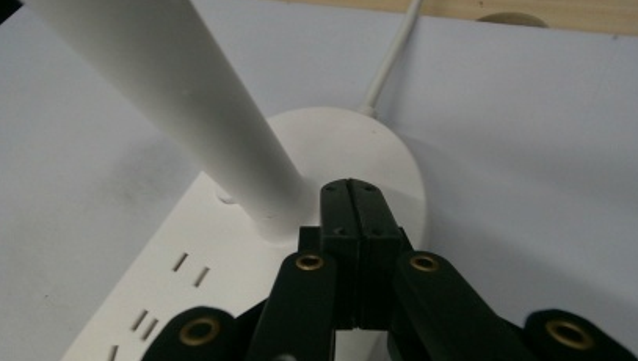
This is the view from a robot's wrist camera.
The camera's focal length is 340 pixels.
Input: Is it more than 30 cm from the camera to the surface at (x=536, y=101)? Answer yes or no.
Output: No.
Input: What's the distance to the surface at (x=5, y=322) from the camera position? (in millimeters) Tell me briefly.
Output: The distance between the lens and the surface at (x=5, y=322) is 178 mm.
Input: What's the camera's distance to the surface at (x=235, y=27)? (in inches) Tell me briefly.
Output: Along the camera's viewing axis, the surface at (x=235, y=27) is 10.1 in out.
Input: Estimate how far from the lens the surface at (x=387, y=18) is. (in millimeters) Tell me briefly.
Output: The surface at (x=387, y=18) appears at a camera distance of 211 mm.
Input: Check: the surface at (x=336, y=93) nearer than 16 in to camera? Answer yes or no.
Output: Yes.
